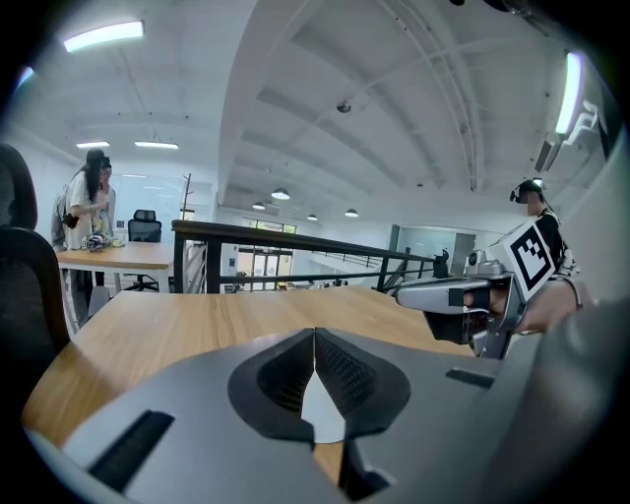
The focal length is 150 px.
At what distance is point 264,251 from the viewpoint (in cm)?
703.8

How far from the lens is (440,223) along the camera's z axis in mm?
4233

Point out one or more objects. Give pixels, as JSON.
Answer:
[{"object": "white container", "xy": [323, 409]}]

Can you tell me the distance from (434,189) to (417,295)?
6.13m

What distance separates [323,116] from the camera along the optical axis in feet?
8.08

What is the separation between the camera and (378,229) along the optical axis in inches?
231.07

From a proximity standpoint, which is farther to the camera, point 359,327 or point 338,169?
point 338,169

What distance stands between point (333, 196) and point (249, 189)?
381.3 cm

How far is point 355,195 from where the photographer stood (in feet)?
20.24

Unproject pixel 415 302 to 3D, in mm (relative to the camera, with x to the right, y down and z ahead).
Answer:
(116, 54, 147)

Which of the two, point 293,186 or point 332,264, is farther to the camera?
point 332,264

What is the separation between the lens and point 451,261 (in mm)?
4426

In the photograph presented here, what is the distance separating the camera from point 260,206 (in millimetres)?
5813

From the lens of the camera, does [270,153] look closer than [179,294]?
No

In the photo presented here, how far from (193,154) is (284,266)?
5959 mm

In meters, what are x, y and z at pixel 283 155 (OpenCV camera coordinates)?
(-0.877, -2.928, 3.849)

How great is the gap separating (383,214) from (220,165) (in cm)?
561.4

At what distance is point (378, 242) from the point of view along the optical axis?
5.85 metres
